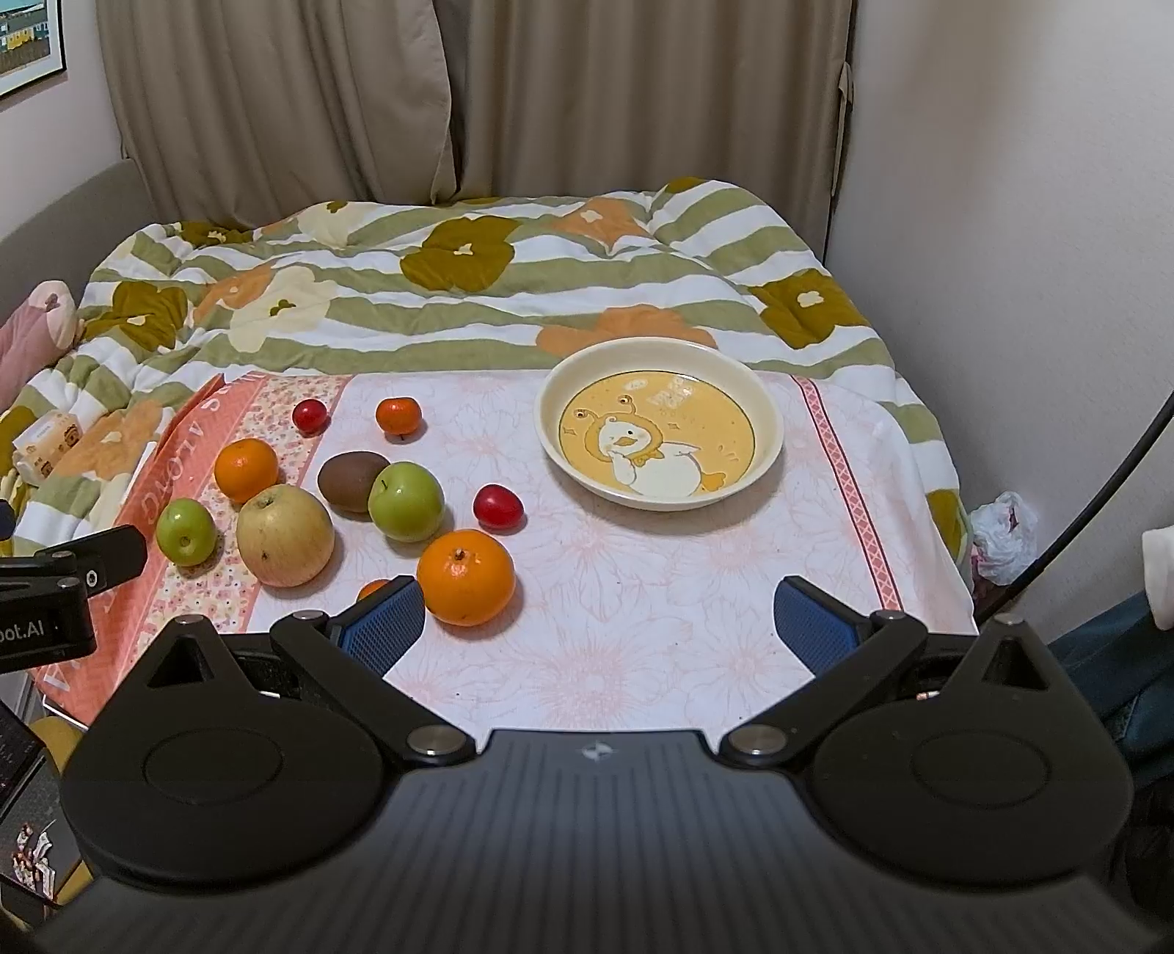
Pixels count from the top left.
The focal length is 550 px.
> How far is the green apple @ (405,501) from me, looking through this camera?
34.8 centimeters.
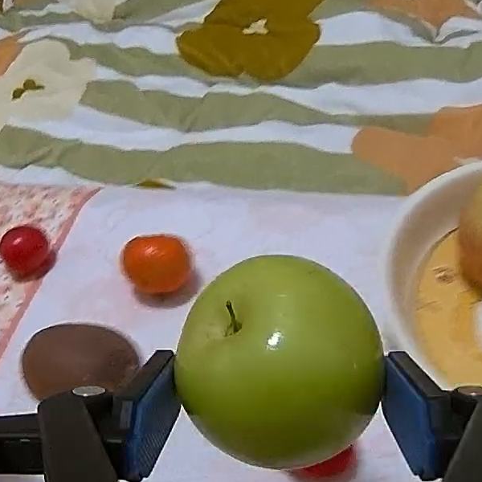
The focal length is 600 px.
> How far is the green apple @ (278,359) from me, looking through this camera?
11.9 centimeters.
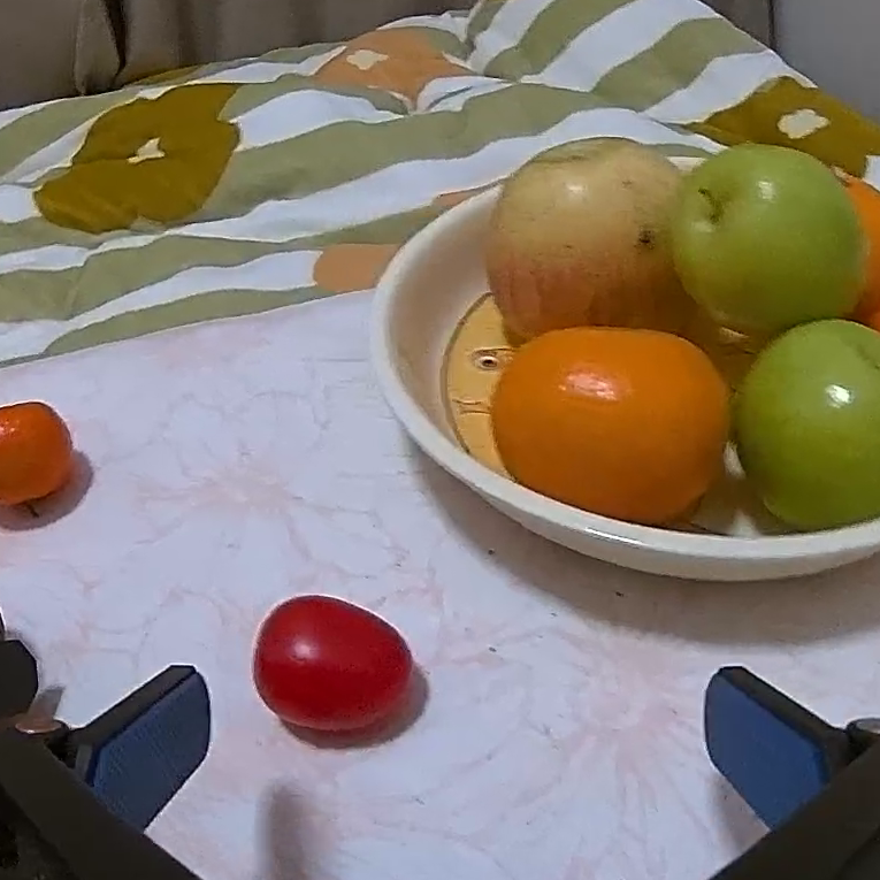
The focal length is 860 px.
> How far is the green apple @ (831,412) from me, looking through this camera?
18.2 centimeters.
